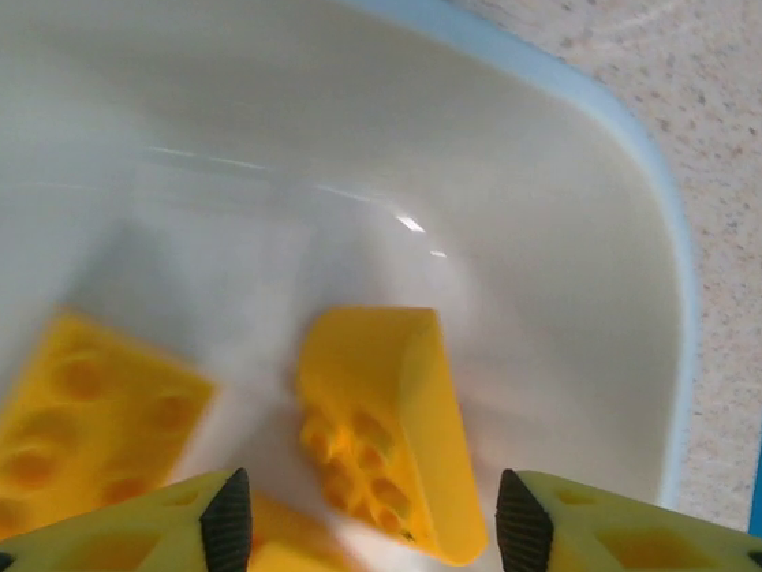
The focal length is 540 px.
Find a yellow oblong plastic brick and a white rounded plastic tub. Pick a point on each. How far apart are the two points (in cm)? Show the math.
Yellow oblong plastic brick: at (385, 429), depth ≈ 11.0 cm
White rounded plastic tub: at (638, 239), depth ≈ 10.6 cm
Difference in the image plane ≈ 6.3 cm
Depth difference = 11.0 - 10.6 = 0.4 cm
Straight-line distance = √(difference in the image plane² + depth difference²) = √(6.3² + 0.4²) = 6.3 cm
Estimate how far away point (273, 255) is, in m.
0.124
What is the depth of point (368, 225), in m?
0.133
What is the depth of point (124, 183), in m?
0.105
